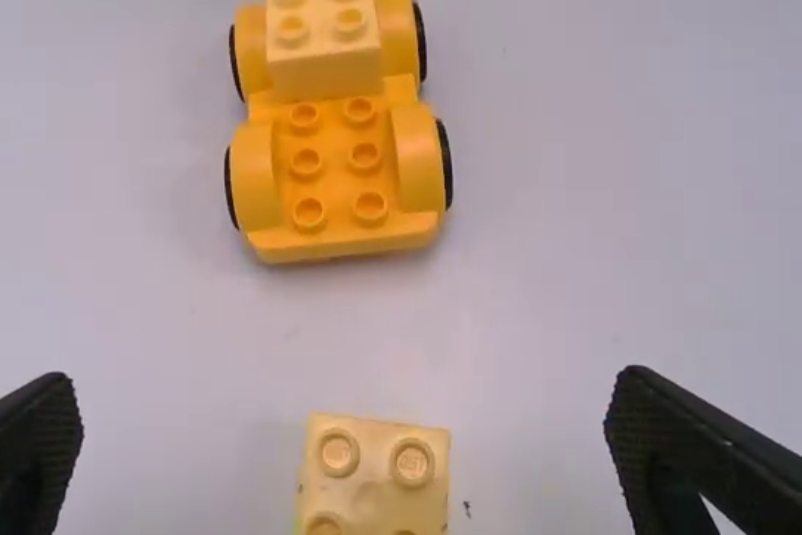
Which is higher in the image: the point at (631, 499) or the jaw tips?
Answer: the jaw tips
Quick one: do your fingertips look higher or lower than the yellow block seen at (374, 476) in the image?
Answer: higher
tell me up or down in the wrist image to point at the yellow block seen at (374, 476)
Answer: down
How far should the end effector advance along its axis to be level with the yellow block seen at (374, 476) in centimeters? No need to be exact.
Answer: around 1 cm
